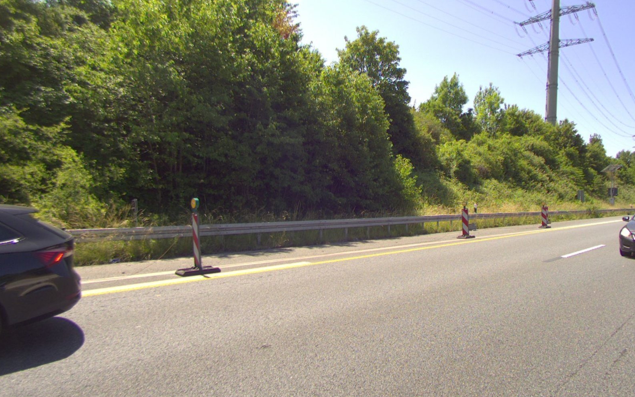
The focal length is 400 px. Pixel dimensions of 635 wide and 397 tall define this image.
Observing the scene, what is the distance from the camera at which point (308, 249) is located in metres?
12.0

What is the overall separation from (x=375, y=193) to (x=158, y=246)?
40.0 feet

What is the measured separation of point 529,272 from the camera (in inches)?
315

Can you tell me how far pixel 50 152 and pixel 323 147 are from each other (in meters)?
9.89

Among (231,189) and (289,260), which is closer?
(289,260)

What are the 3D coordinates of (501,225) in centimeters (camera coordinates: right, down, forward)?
(1124, 158, 2380)

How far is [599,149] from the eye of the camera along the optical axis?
66131 mm

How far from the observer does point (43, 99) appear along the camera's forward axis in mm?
12819

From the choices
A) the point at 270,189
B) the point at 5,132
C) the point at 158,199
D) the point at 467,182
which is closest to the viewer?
the point at 5,132

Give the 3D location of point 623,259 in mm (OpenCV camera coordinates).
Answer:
(7739, 1491, 9732)

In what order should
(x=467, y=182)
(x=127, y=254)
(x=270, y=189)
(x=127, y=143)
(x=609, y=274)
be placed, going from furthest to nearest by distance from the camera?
(x=467, y=182)
(x=270, y=189)
(x=127, y=143)
(x=127, y=254)
(x=609, y=274)

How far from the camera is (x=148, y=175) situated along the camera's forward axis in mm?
14692

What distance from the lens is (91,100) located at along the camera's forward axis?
12945 mm

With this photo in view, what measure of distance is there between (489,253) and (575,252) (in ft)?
8.42

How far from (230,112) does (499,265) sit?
445 inches

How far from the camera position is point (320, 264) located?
9.12m

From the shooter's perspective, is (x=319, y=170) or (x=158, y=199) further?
(x=319, y=170)

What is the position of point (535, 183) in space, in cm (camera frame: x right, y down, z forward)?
(2274, -154, 4060)

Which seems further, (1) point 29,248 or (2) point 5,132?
(2) point 5,132

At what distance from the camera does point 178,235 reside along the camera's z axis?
11114 mm

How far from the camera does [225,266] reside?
29.6ft

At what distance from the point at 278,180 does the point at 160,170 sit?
551 cm

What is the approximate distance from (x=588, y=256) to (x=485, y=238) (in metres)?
4.98
